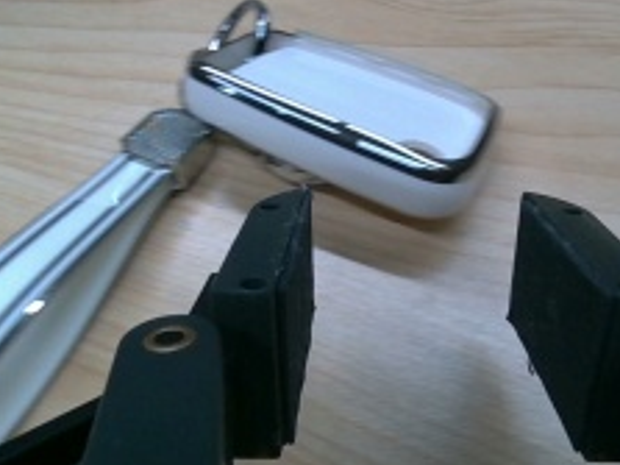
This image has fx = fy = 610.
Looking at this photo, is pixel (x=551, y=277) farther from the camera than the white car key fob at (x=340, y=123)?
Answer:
No
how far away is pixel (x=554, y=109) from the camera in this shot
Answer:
Approximately 6.0 inches
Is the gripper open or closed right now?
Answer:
It is open.
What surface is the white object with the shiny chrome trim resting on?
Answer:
It is resting on a light wood-grain surface.
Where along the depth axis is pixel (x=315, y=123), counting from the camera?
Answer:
Approximately 4.8 inches
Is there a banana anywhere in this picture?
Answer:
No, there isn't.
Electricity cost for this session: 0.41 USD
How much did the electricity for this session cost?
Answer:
0.41 USD
